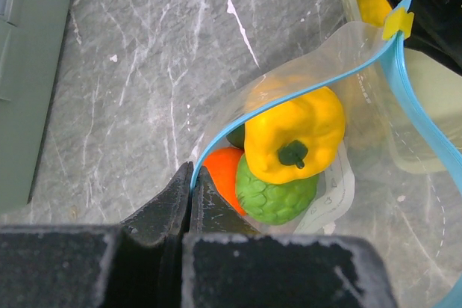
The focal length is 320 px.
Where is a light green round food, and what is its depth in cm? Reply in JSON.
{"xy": [274, 203], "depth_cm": 24.7}
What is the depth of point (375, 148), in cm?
34.7
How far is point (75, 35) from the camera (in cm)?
48.1
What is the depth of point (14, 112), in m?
0.411
